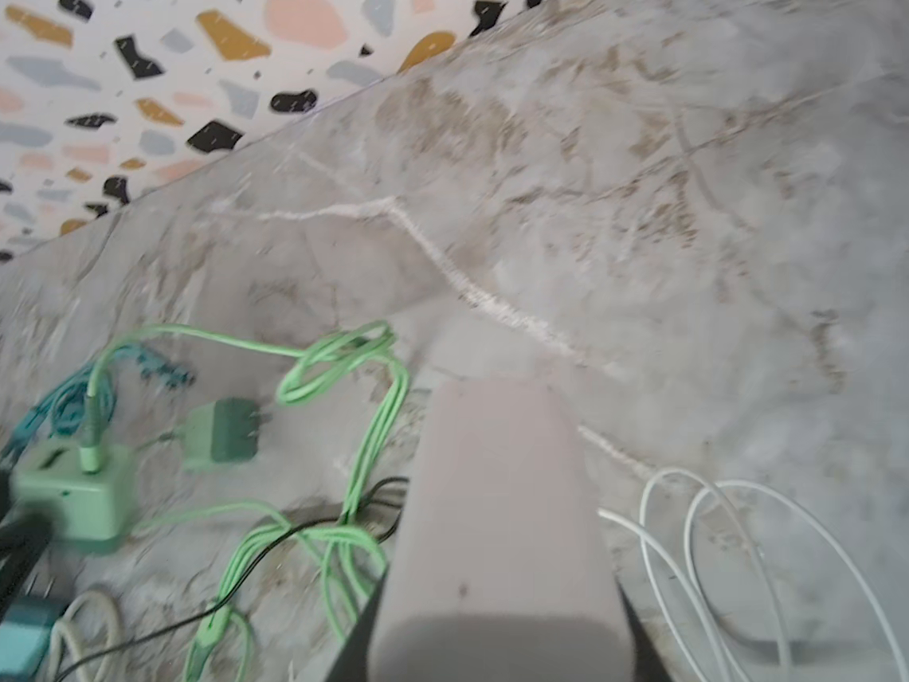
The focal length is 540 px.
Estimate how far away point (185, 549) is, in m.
0.39
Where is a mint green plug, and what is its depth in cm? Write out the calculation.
Location: (219, 433)
Edge pixels: (180, 437), (257, 430)
Apparent span = √((257 − 180)² + (437 − 430)²) = 77 px
Real span ≈ 5.6 cm
Depth = focal length × real span / apparent span = 540 × 5.6 / 77 = 39.3 cm
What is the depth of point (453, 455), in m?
0.08
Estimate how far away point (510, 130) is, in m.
0.37
